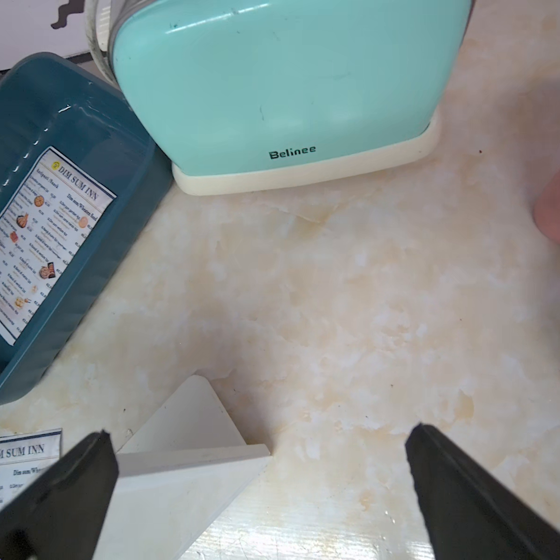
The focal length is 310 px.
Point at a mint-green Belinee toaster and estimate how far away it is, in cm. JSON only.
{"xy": [277, 94], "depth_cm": 23.5}
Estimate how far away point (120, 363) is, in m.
0.351
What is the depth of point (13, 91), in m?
0.400
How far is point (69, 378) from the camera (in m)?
0.360
